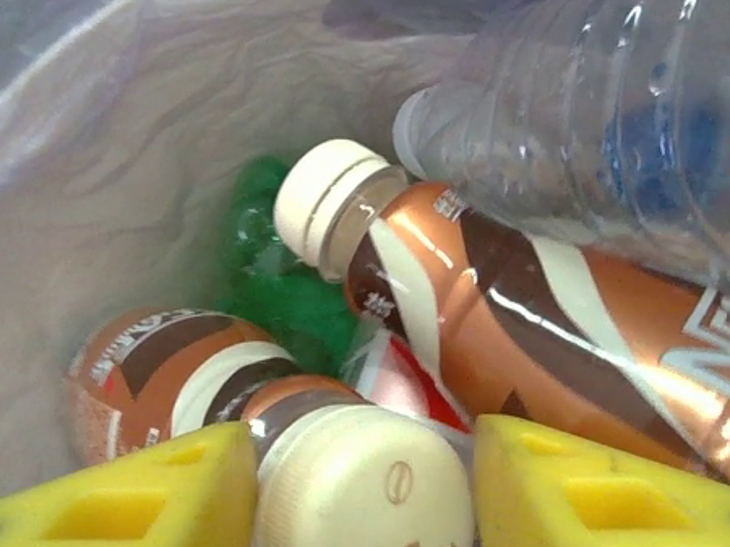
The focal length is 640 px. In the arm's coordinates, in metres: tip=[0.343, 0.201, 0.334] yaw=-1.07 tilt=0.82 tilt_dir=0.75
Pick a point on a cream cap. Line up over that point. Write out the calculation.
Cream cap: at (373, 521)
Going straight down, the gripper lands at: (366, 451)
Gap right in the image: about 0.004 m
Gap up in the image: about -0.008 m
Image right, in the arm's axes = (cos(yaw), sin(yaw)) = (cos(-1.07), sin(-1.07)) = (0.480, -0.877)
Image up, in the arm's axes = (-sin(yaw), cos(yaw)) = (0.877, 0.480)
Move = gap right * image right + gap up * image up = 0.004 * (0.480, -0.877) + (-0.008) * (0.877, 0.480) = (-0.005, -0.007) m
Target = tip + move = (0.343, 0.201) + (-0.005, -0.007) = (0.338, 0.194) m
Length of the move = sqrt((-0.005)^2 + (-0.007)^2) = 0.009 m
Lined up before the move (within 0.02 m)? 0.009 < 0.02, so yes
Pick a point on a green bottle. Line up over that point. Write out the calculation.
Green bottle: at (263, 262)
Going straight down, the gripper lands at: (366, 451)
Gap right in the image: about -0.057 m
Gap up in the image: about 0.058 m
Image right, in the arm's axes = (cos(yaw), sin(yaw)) = (cos(-1.07), sin(-1.07)) = (0.480, -0.877)
Image up, in the arm's axes = (-sin(yaw), cos(yaw)) = (0.877, 0.480)
Move = gap right * image right + gap up * image up = -0.057 * (0.480, -0.877) + 0.058 * (0.877, 0.480) = (0.024, 0.078) m
Target = tip + move = (0.343, 0.201) + (0.024, 0.078) = (0.367, 0.279) m
Length of the move = sqrt(0.024^2 + 0.078^2) = 0.082 m
Lined up before the move (within 0.02 m)? 0.082 >= 0.02, so no
